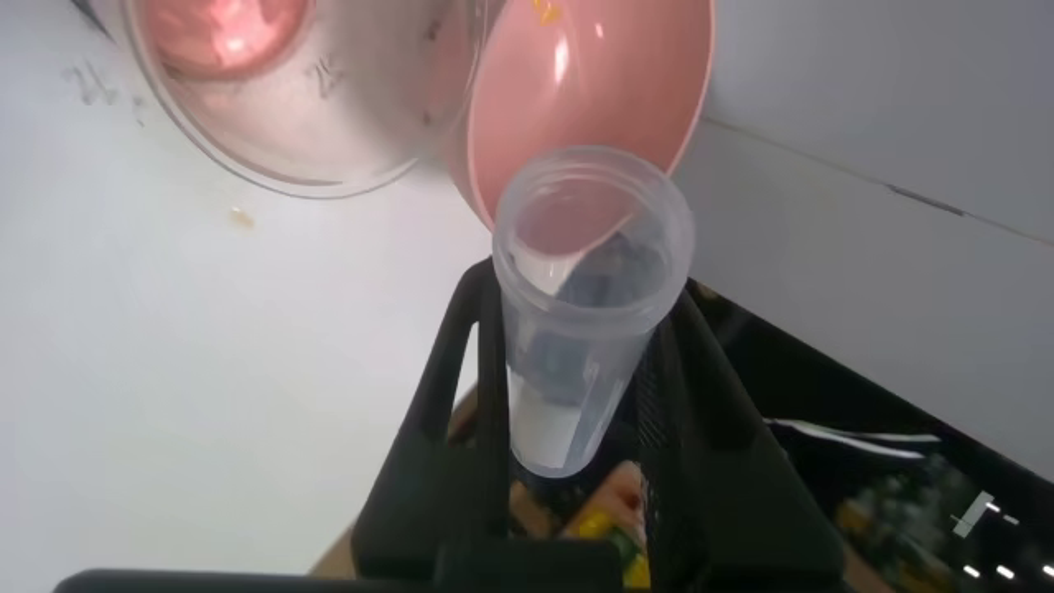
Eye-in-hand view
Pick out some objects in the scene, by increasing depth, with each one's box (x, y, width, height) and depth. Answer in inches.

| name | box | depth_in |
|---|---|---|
| clear glass bowl | [124, 0, 362, 198] | 8.5 |
| pink bowl | [448, 0, 265, 227] | 11.2 |

